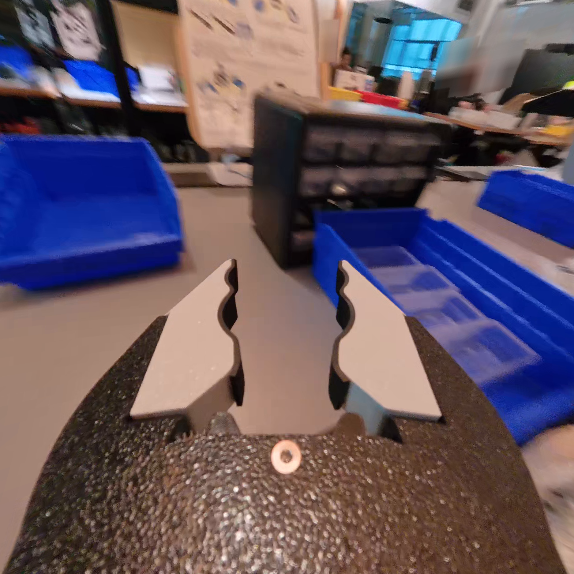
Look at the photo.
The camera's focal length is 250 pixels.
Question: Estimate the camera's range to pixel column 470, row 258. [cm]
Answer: approximately 35.1 centimetres

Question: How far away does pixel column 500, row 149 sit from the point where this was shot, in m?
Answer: approximately 3.180 metres

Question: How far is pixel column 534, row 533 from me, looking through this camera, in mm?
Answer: approximately 43 millimetres

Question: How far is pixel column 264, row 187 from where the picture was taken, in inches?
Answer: approximately 15.7 inches

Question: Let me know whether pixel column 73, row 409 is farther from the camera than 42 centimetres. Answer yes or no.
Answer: no

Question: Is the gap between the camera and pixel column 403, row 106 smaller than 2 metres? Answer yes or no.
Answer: no

